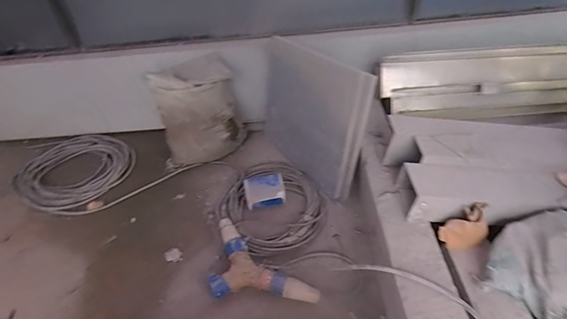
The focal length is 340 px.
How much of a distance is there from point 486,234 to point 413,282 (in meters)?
0.222

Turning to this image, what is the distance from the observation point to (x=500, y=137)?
0.861 m

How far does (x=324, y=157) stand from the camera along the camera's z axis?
1.123 meters

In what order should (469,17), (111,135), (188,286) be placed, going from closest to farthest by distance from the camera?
(188,286)
(469,17)
(111,135)

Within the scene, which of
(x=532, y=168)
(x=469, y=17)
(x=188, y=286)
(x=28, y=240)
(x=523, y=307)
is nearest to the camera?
(x=523, y=307)

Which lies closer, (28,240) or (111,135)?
(28,240)

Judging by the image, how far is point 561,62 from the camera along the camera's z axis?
42.52 inches

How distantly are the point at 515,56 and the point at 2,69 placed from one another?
6.223ft

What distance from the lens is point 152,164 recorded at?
1.357 meters

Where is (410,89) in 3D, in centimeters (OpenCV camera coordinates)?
(42.2, -23.3, 112.9)

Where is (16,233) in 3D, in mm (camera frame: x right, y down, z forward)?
(-880, 246, 1119)

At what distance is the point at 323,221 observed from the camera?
3.426 ft

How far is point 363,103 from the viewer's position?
942 mm

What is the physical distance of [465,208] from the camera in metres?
0.735

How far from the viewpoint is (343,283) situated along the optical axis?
898 millimetres

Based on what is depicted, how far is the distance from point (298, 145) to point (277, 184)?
0.222 metres

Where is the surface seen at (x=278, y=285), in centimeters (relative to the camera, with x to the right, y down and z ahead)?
(-1.4, 32.3, 87.1)

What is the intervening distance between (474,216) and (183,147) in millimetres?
998

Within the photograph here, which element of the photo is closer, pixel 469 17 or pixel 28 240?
pixel 28 240

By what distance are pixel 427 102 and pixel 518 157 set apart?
361 mm

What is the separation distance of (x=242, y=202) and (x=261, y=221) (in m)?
0.102

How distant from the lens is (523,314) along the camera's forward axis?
0.647m
